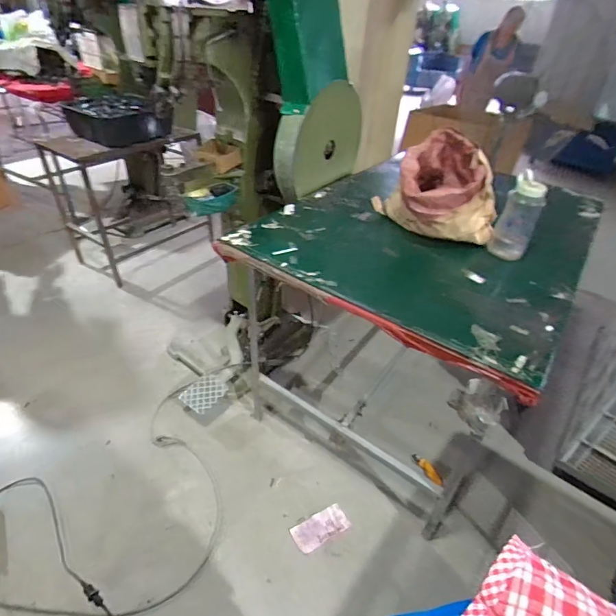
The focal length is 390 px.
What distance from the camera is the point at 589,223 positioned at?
1.335 m

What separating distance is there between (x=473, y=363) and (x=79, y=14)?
2726 mm

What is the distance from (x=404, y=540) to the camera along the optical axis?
1278 millimetres

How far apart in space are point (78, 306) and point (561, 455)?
235.6 centimetres

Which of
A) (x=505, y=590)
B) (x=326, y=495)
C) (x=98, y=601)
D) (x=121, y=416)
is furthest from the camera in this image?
(x=121, y=416)

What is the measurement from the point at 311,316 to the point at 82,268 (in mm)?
1406

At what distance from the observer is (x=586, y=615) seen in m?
0.166

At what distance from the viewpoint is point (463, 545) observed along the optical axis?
1.265m

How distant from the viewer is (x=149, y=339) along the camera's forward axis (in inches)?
75.72

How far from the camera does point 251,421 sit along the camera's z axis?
1.589 metres

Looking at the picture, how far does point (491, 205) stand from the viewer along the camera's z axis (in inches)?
43.69

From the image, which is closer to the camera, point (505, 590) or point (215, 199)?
point (505, 590)

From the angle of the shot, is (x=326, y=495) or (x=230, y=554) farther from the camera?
(x=326, y=495)

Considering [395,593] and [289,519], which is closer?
[395,593]

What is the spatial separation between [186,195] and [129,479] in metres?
0.985

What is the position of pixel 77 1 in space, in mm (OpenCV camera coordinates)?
(-1231, -1642, 2105)

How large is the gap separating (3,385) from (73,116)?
52.21 inches

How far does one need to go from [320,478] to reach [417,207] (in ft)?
3.213

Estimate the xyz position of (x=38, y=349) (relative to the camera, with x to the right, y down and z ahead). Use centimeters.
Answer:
(-127.4, 19.6, 186.1)

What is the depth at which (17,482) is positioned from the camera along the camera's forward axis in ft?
4.347

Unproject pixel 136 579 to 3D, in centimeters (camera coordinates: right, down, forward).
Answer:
(-48.7, 77.4, 112.0)

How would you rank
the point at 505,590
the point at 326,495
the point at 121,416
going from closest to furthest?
the point at 505,590
the point at 326,495
the point at 121,416

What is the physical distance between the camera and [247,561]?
117.1 centimetres
